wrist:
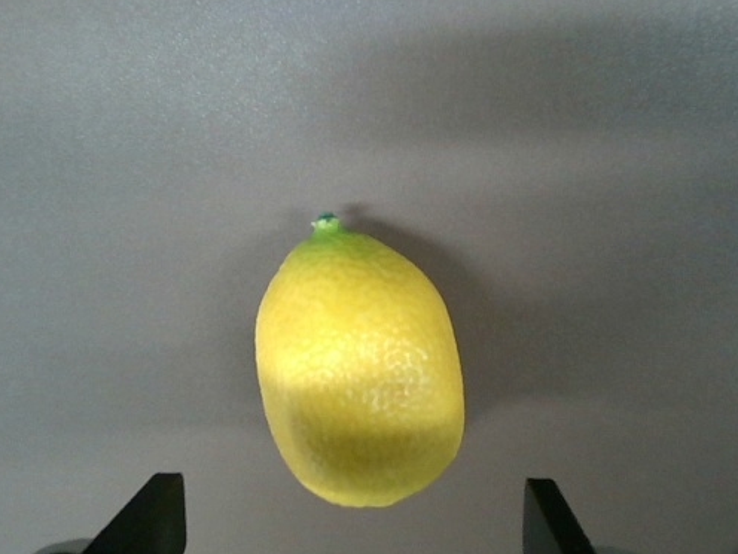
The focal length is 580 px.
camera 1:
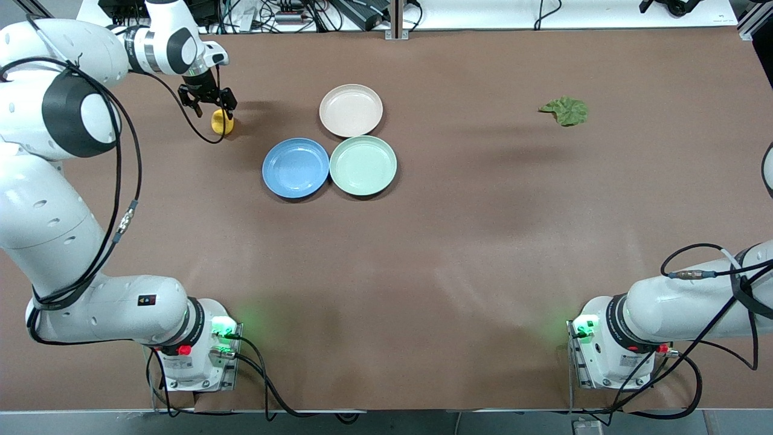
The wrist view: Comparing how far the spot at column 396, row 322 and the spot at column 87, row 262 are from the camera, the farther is the spot at column 87, row 262.
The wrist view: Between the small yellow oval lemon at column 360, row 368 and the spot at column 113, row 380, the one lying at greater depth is the spot at column 113, row 380.
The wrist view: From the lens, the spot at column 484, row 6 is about 17.2 cm away.
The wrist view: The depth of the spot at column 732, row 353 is 20.0 cm.
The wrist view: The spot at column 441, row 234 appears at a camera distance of 19.7 cm.
